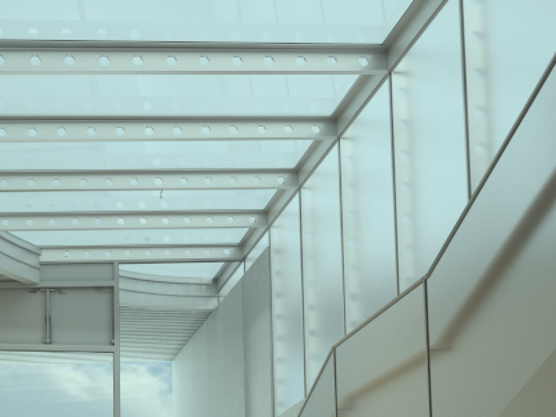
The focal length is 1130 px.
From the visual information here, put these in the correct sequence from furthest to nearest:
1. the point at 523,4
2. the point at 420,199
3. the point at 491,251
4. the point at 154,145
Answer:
the point at 154,145 > the point at 420,199 > the point at 523,4 > the point at 491,251

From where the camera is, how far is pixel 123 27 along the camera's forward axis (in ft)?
33.5

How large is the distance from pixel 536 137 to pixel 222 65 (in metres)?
6.70

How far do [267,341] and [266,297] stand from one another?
62 centimetres

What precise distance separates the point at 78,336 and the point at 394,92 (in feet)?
24.4

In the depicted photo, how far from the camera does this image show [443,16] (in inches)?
388

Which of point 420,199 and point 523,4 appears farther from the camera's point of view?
point 420,199

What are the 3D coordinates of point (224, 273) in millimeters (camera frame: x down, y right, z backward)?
(996, -806, -17328)

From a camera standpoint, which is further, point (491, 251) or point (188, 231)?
point (188, 231)

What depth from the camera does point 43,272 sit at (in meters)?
16.7

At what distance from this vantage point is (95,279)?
16.8 metres

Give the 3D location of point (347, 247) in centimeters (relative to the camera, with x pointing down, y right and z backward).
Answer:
(42, 73, -1214)

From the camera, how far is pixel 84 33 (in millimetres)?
10274

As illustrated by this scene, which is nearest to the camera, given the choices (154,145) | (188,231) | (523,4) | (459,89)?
(523,4)

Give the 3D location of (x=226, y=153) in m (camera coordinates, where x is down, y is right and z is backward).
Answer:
(-0.59, -0.60, -13.56)

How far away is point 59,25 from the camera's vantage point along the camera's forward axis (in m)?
10.1

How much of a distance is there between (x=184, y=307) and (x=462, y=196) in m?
8.51

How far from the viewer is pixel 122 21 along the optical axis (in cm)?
1012

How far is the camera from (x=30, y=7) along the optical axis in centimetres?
971

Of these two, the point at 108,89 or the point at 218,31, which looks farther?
the point at 108,89

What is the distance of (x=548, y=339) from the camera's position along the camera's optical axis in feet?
13.3

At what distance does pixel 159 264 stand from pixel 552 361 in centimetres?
1347

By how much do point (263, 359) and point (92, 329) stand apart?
2.72 metres
